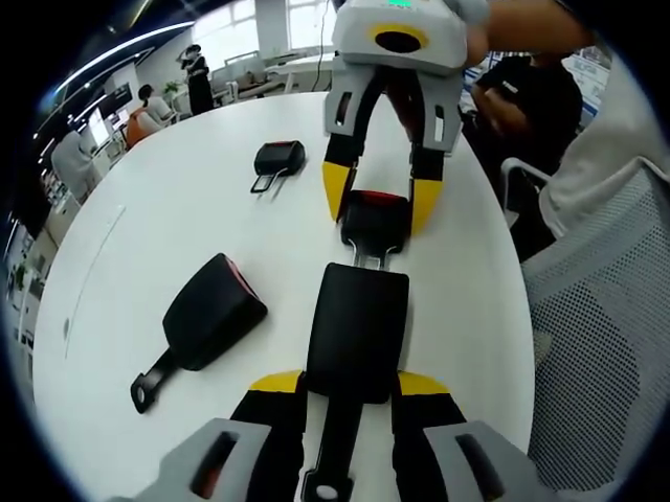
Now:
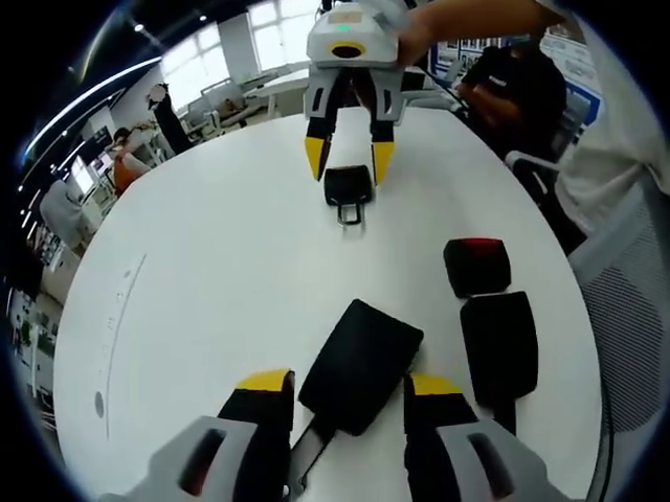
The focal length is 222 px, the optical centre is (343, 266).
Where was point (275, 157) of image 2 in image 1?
[247, 130]
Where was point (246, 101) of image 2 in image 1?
[268, 77]
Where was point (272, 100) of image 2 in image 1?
[291, 78]
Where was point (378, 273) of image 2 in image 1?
[268, 234]
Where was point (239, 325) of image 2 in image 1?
[160, 263]
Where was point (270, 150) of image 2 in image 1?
[247, 123]
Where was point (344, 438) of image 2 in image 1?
[190, 370]
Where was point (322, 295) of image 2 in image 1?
[219, 246]
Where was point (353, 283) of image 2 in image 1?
[244, 240]
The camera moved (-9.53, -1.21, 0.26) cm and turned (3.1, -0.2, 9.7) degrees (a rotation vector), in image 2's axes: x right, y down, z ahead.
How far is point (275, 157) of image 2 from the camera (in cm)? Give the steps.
Match in image 1: (247, 130)
Lens distortion: too large to triangulate
Depth ~ 32.3 cm
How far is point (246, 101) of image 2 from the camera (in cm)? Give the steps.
Match in image 1: (268, 77)
Lens distortion: too large to triangulate
Depth ~ 192.3 cm
